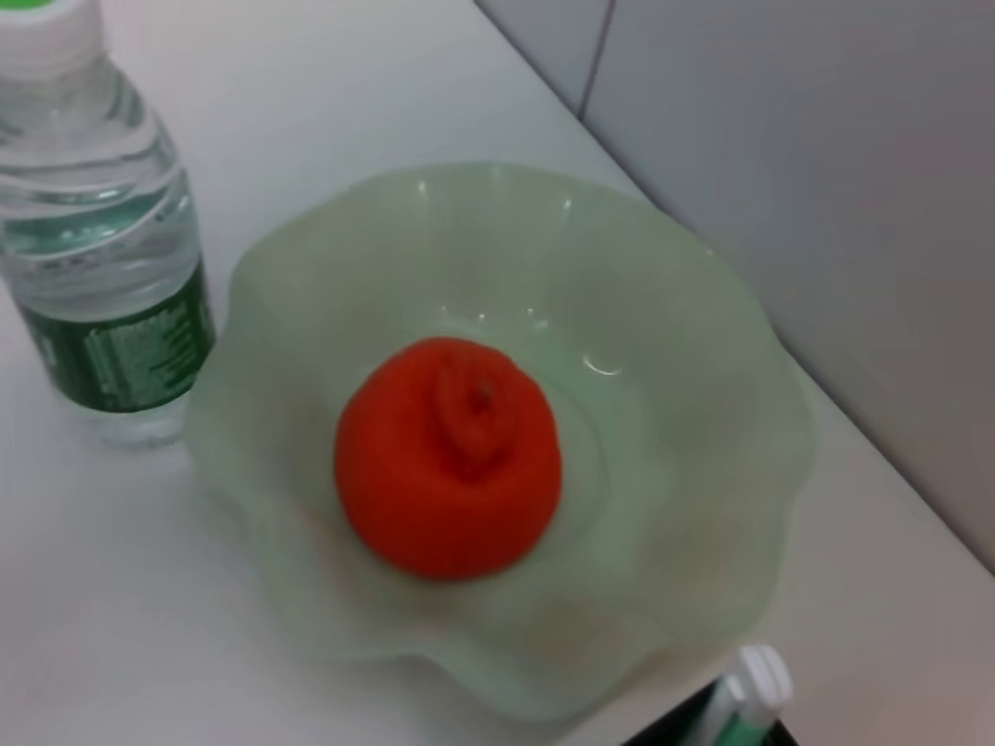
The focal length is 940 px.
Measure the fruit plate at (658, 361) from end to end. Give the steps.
Actual span ~ 21.0 cm
Edge pixels: (216, 346), (786, 522)
Apparent span = sqrt((786 - 216)**2 + (522 - 346)**2) = 597 px
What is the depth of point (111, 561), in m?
0.33
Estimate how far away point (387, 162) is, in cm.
45.7
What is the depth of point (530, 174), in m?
0.39
